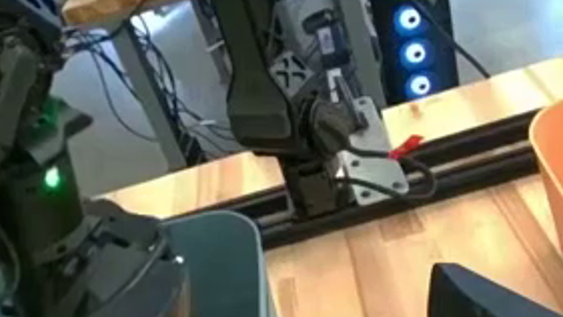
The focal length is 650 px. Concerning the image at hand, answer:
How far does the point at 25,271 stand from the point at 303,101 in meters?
0.282

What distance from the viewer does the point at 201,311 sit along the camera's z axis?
55.5cm

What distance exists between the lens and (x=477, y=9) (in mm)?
2819

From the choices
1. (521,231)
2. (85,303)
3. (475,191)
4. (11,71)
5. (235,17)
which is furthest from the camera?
(475,191)

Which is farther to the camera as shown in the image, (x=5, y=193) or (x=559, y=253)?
(x=559, y=253)

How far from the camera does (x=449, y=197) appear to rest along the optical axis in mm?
624

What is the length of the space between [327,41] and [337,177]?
65.42 inches

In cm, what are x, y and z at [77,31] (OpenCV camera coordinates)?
(-51.9, -32.2, 165.0)

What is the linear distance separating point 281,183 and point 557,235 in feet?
1.016

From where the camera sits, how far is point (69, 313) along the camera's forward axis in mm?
370

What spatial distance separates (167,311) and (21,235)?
0.290 meters

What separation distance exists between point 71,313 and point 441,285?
314mm

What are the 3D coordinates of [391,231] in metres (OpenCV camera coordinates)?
(0.102, 0.069, 0.610)

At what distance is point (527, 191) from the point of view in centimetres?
60.1

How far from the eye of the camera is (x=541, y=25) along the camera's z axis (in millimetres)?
2539

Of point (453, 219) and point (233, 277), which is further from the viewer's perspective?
point (453, 219)

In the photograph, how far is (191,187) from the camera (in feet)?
2.533

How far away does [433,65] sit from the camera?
212.5cm

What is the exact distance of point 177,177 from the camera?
0.804 meters

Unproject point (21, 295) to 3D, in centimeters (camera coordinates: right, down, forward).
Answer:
(-14.8, 7.8, 36.3)

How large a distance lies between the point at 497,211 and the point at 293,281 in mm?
195

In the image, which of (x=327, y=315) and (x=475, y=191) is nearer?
(x=327, y=315)

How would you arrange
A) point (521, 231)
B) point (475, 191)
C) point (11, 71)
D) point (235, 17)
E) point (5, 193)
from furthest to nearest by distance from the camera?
point (475, 191) → point (521, 231) → point (235, 17) → point (5, 193) → point (11, 71)
